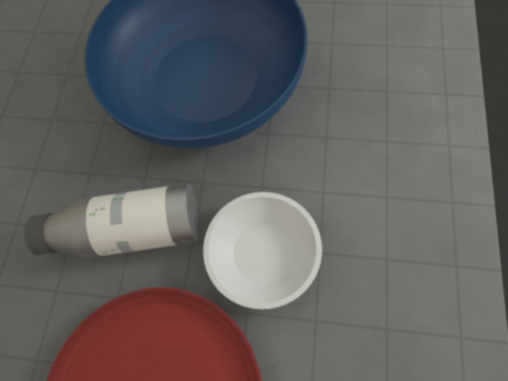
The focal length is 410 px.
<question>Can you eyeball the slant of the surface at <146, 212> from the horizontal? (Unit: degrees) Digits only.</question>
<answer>7</answer>
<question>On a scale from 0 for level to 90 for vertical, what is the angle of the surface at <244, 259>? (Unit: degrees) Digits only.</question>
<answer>0</answer>
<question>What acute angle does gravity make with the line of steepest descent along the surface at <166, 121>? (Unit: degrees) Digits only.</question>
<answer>65</answer>
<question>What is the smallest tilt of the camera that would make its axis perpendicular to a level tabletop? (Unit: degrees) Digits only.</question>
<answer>22</answer>
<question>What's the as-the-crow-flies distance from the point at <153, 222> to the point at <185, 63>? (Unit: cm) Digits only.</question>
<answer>16.8</answer>
